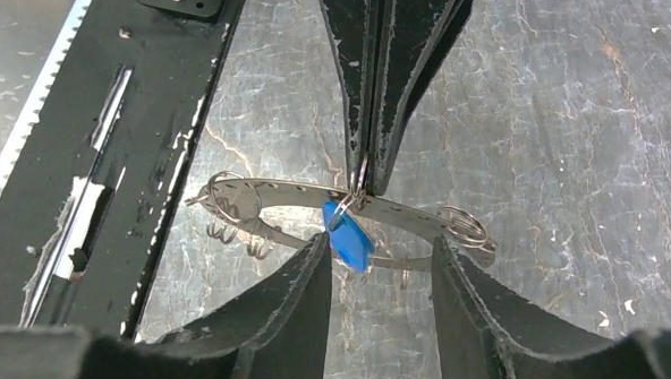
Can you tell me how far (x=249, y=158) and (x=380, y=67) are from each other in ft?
0.86

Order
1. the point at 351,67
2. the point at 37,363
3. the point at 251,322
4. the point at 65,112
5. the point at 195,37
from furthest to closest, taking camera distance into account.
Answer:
the point at 195,37 > the point at 65,112 > the point at 351,67 > the point at 251,322 > the point at 37,363

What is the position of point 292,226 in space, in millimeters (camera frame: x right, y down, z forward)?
(-30, 28, 370)

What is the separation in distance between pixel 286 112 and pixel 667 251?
32.6 cm

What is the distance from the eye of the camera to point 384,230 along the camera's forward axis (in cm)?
37.0

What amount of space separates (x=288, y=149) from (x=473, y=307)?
314 mm

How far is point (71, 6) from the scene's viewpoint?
427 millimetres

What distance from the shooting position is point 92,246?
368mm

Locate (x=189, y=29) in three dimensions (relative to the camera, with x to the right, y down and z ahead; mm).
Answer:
(-120, -133, 421)

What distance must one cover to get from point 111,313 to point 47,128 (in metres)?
0.15

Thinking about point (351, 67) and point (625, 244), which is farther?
point (625, 244)

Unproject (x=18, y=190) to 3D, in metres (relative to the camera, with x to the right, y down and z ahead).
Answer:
(-0.225, 0.001, 0.374)

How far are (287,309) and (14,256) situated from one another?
0.34 meters

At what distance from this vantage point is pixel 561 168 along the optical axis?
38.7cm

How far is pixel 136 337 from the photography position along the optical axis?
347mm

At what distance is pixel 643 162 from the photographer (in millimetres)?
389

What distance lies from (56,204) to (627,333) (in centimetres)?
42.9

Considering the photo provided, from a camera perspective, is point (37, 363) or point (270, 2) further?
point (270, 2)

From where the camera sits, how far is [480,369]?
6.9 centimetres

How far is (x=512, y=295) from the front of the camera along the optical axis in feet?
0.31

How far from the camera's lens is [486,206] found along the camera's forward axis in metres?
0.38

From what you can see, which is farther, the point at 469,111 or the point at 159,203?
the point at 469,111

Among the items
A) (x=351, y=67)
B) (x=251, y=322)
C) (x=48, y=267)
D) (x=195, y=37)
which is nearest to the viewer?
(x=251, y=322)
